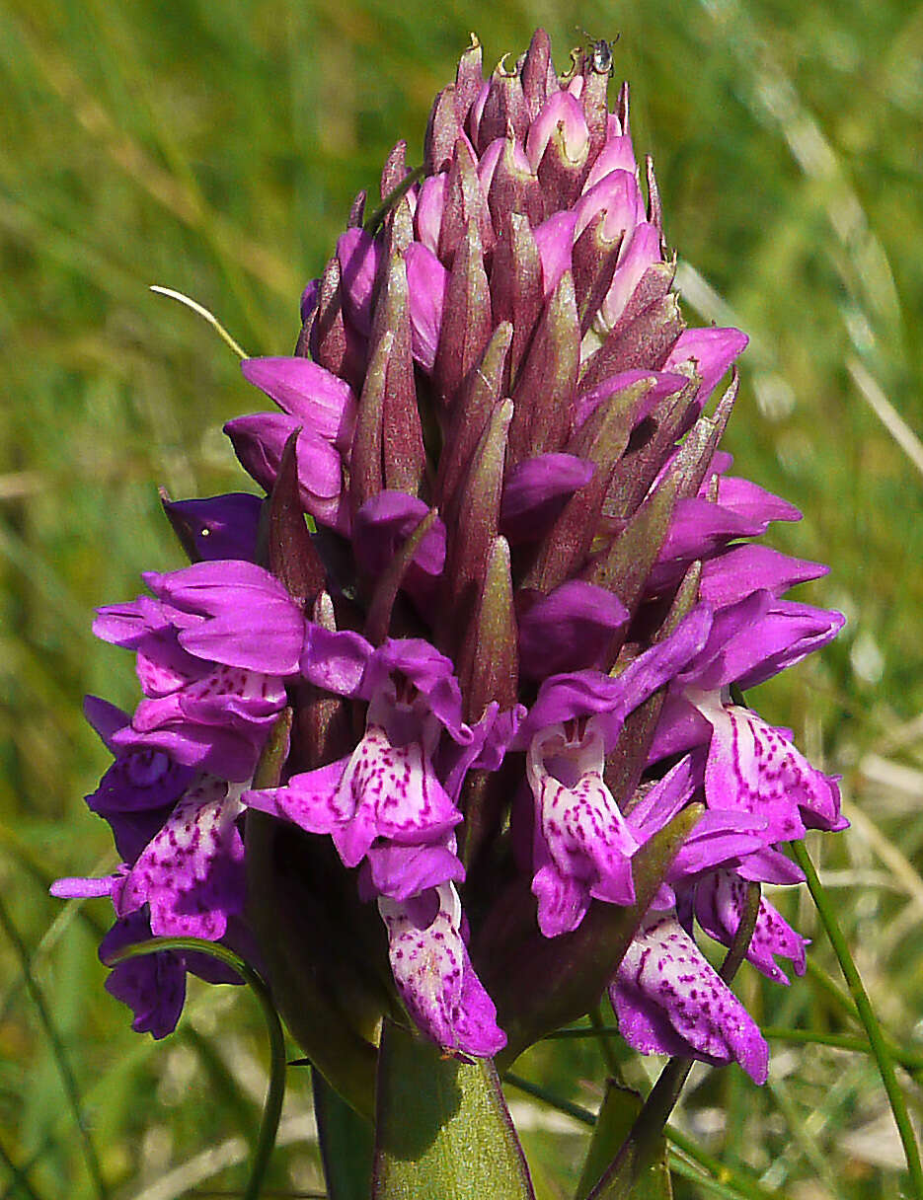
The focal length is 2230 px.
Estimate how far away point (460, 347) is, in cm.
15.7
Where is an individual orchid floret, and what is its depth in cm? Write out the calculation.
Location: (384, 749)
Edges: (353, 864), (401, 640)
Apparent size = √((401 - 353)² + (864 - 640)²) = 229 px
Actual size ≈ 1.5 cm
Depth = focal length × actual size / apparent size = 2230 × 1.5 / 229 = 14.6 cm
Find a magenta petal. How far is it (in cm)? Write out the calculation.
Location: (576, 831)
Edges: (562, 725), (576, 927)
Apparent size = √((576 - 562)² + (927 - 725)²) = 202 px
Actual size ≈ 1.3 cm
Depth = focal length × actual size / apparent size = 2230 × 1.3 / 202 = 14.4 cm
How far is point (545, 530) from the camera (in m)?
0.152
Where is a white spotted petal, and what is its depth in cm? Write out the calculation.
Location: (682, 1002)
Edges: (628, 949), (763, 1082)
Apparent size = √((763 - 628)² + (1082 - 949)²) = 190 px
Actual size ≈ 1.3 cm
Depth = focal length × actual size / apparent size = 2230 × 1.3 / 190 = 15.3 cm
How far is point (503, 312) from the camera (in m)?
0.159
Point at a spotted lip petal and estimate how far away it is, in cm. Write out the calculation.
Location: (368, 800)
Edges: (241, 798), (460, 812)
Apparent size = √((460 - 241)² + (812 - 798)²) = 219 px
Actual size ≈ 1.4 cm
Depth = focal length × actual size / apparent size = 2230 × 1.4 / 219 = 14.3 cm
